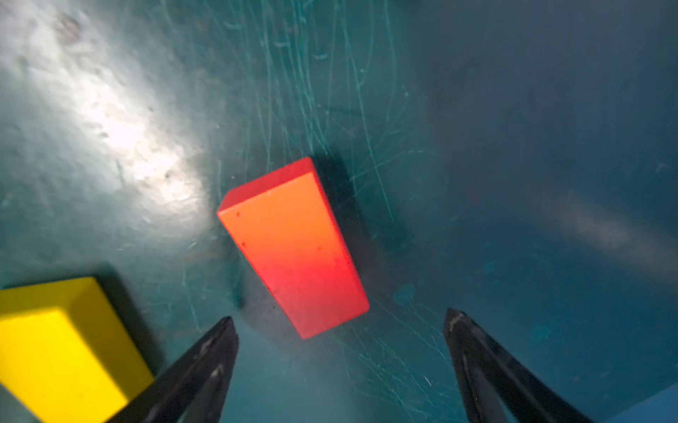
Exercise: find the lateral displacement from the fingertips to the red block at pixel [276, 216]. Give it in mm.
Left: 23 mm
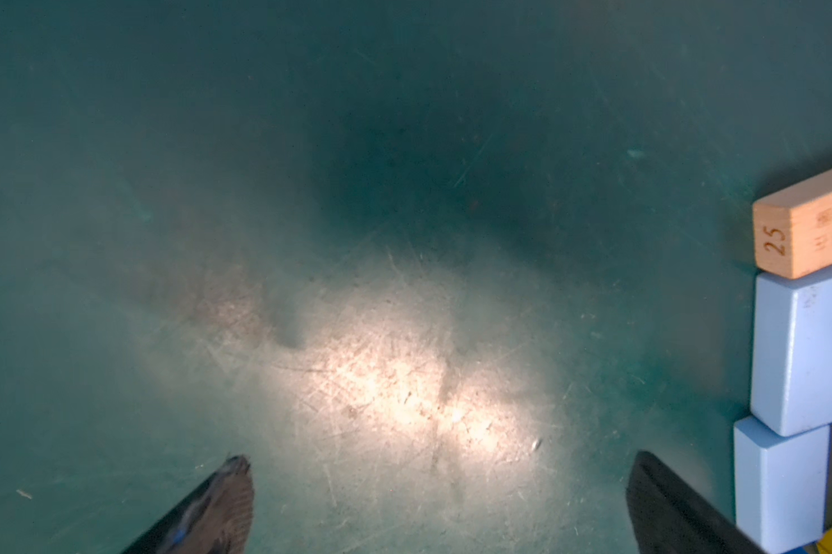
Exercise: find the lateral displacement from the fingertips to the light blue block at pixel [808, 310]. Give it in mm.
Right: 125 mm
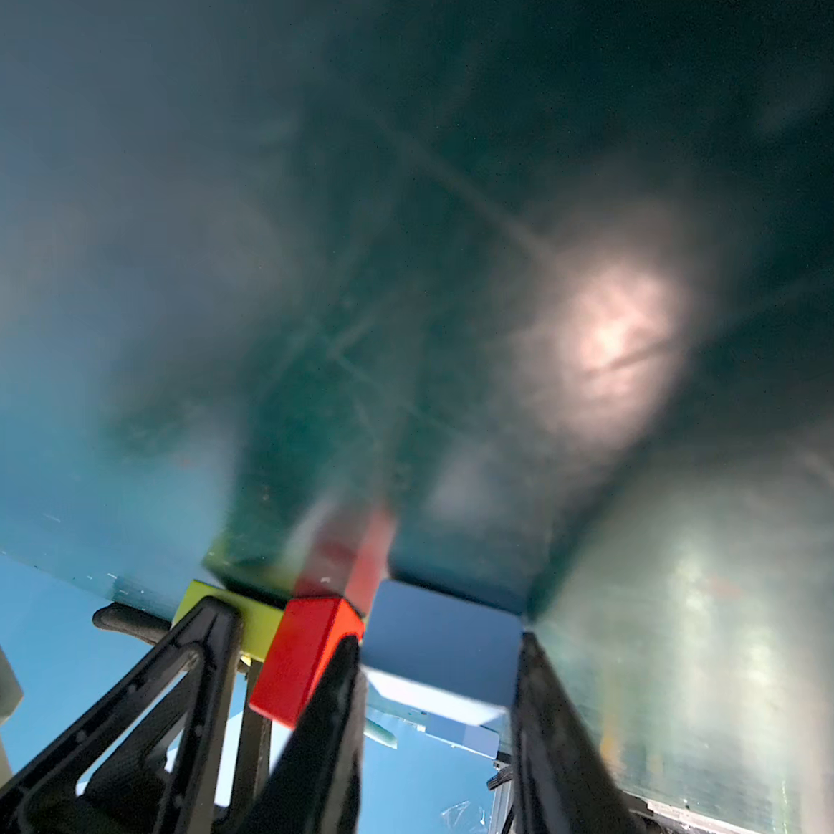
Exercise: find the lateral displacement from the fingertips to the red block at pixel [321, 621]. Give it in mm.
Left: 31 mm
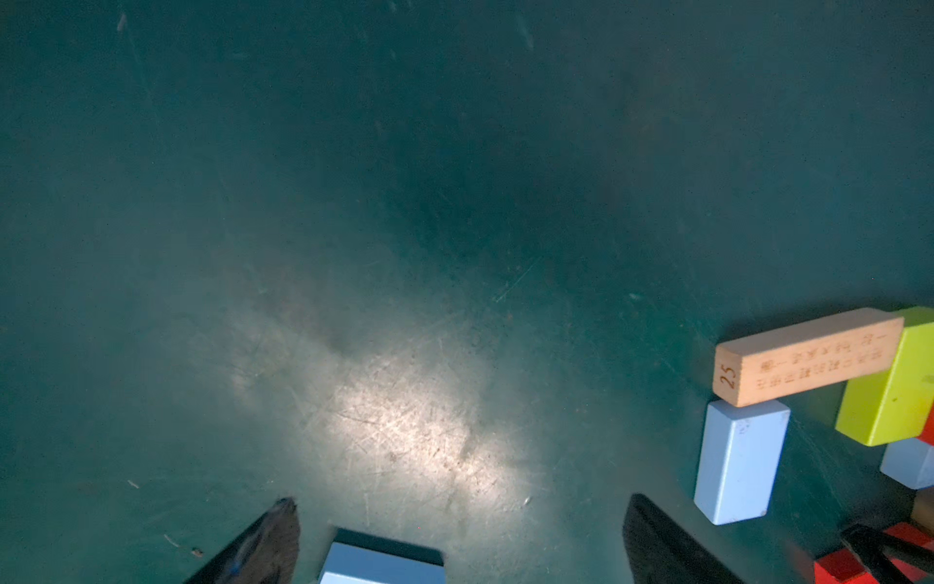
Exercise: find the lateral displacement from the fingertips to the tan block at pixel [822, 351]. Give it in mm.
Right: 155 mm
